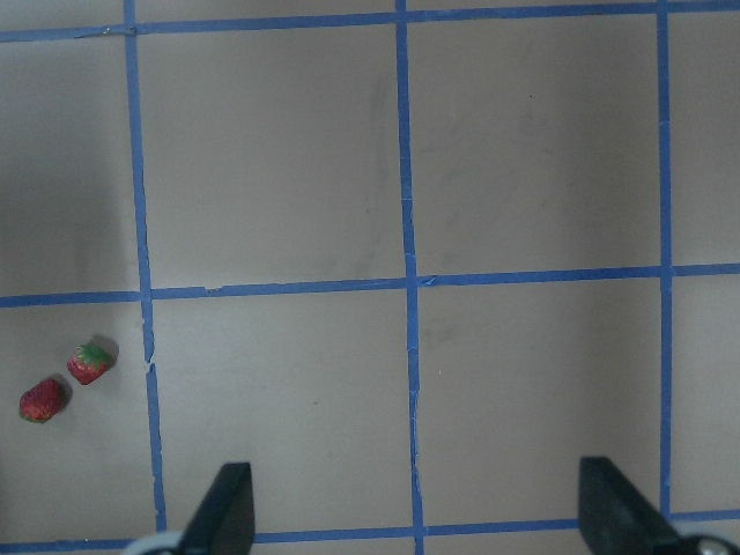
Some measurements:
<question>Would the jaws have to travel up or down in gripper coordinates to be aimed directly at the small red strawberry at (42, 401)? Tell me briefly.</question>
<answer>Move the gripper down.</answer>
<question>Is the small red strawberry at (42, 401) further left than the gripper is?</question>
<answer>Yep</answer>
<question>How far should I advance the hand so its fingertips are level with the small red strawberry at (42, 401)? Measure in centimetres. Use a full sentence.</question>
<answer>The remaining forward travel before the fingers are even with the small red strawberry at (42, 401) is 30.1 centimetres.</answer>
